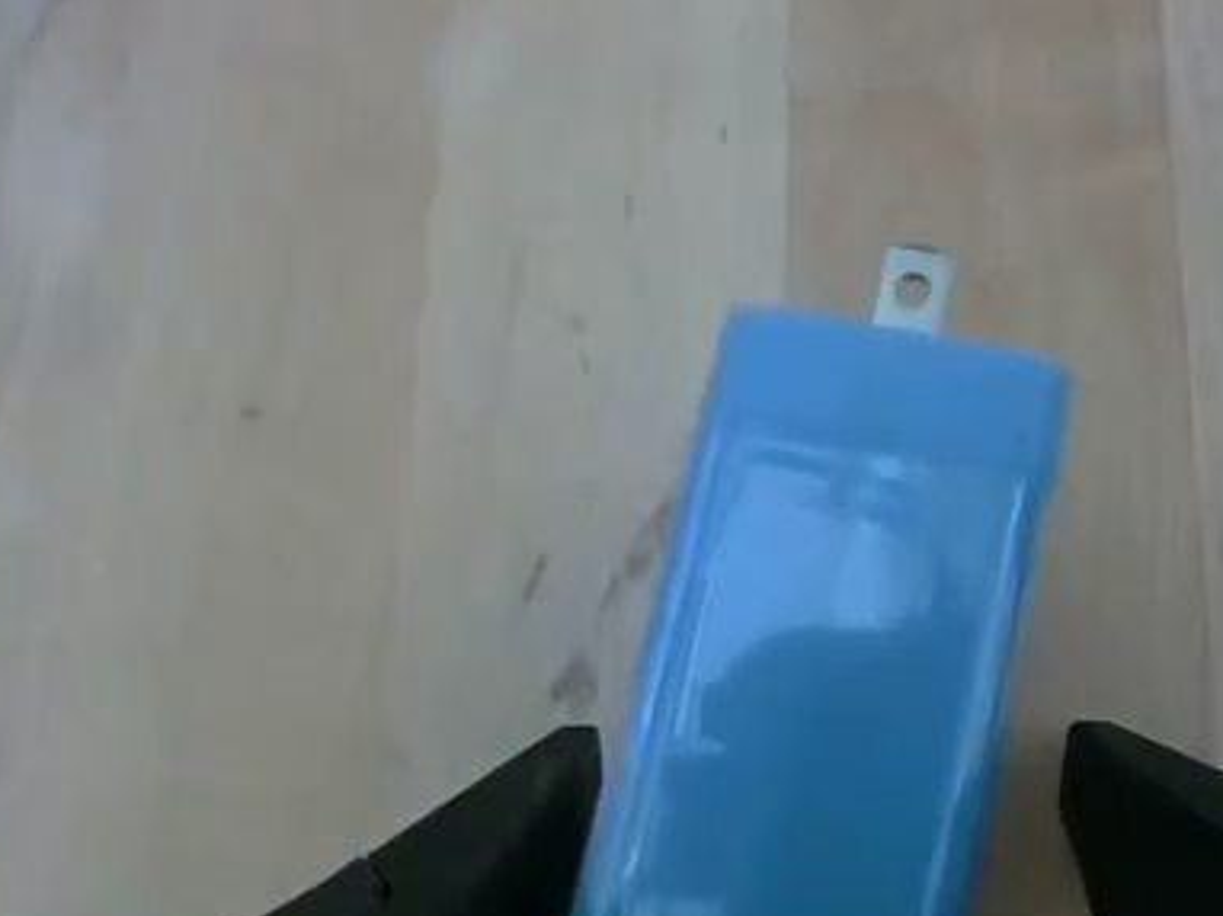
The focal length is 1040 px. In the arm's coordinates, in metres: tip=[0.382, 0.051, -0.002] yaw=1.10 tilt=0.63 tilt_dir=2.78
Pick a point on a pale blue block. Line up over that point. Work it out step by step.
Pale blue block: pixel (805, 712)
Going straight down, the gripper lands at: (831, 758)
Offset right in the image ≈ -0.002 m
Offset up in the image ≈ 0.000 m
Image right, in the arm's axes = (cos(yaw), sin(yaw)) = (cos(1.10), sin(1.10)) = (0.454, 0.891)
Image up, in the arm's axes = (-sin(yaw), cos(yaw)) = (-0.891, 0.454)
Move = offset right * image right + offset up * image up = -0.002 * (0.454, 0.891) + 0.000 * (-0.891, 0.454) = (-0.001, -0.002) m
Target = tip + move = (0.382, 0.051) + (-0.001, -0.002) = (0.381, 0.049) m
Length of the move = sqrt((-0.001)^2 + (-0.002)^2) = 0.002 m
Lined up before moving (within 0.02 m)? 0.002 < 0.02, so yes
